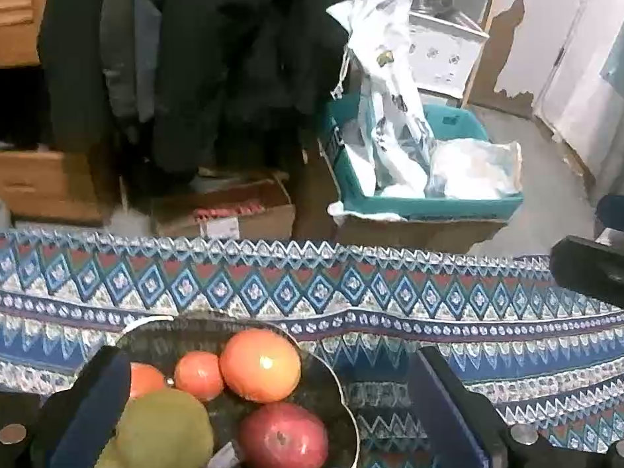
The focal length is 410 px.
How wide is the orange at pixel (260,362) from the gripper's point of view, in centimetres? 6.5 centimetres.
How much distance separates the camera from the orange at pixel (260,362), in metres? 0.312 metres.
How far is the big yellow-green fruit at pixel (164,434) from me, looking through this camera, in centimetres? 23.2 centimetres.
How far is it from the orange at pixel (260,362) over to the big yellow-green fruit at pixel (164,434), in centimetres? 10.4 centimetres.
